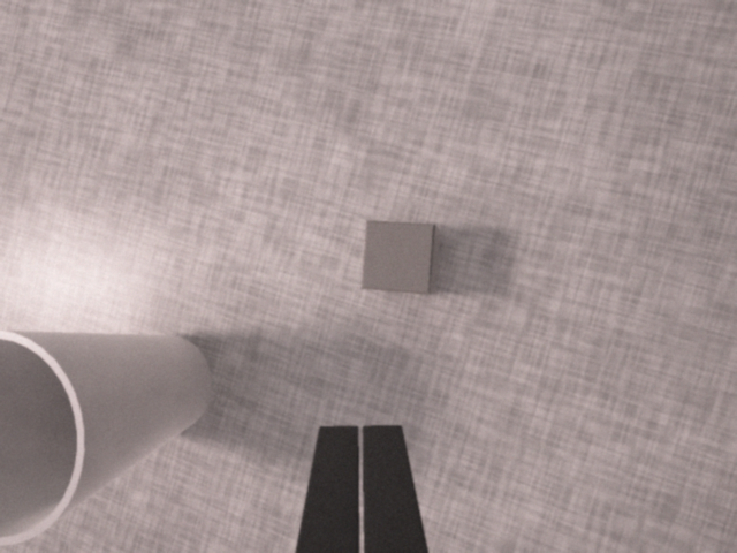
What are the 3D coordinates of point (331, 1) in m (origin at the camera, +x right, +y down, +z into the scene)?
(-0.021, -0.153, 0.284)

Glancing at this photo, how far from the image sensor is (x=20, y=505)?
8.32 inches

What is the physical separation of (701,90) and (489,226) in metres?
0.12

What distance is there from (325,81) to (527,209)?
13.1 centimetres

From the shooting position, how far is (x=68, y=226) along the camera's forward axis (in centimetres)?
31.7

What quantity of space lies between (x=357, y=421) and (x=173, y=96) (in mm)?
217

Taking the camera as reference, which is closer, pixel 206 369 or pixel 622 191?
pixel 622 191

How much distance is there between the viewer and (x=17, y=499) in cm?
21.4

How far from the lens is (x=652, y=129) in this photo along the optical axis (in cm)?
24.8

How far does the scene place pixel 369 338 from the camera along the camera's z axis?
275 millimetres

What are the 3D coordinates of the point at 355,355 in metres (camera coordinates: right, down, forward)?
(-0.007, 0.043, 0.277)

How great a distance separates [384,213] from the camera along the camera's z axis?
10.82 inches

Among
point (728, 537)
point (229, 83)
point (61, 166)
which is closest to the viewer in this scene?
point (728, 537)

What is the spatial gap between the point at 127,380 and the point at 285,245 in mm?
108

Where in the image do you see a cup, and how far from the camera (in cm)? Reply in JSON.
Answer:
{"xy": [109, 408], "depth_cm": 20.0}

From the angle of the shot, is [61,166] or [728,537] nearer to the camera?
[728,537]

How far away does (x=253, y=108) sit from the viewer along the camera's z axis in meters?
0.29

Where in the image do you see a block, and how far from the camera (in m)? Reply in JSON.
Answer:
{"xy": [401, 257], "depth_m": 0.239}

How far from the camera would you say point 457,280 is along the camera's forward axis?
26.6 centimetres
